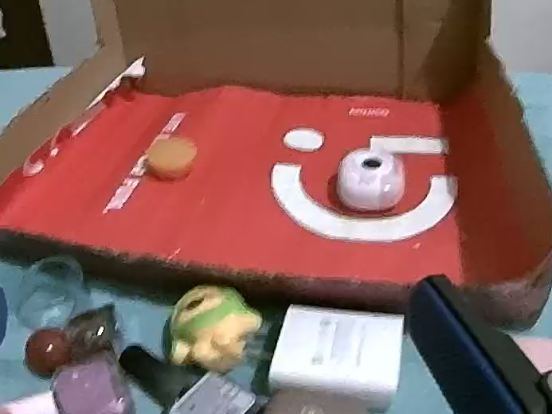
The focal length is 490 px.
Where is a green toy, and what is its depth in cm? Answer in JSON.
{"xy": [210, 325], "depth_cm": 21.8}
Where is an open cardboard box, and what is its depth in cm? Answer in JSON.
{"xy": [506, 102], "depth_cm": 27.9}
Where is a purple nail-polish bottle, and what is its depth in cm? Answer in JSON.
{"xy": [77, 402], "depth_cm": 19.9}
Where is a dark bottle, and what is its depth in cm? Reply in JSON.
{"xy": [205, 400], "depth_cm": 19.3}
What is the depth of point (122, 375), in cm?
21.7
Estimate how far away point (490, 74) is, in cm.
32.8
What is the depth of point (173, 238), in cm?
31.2
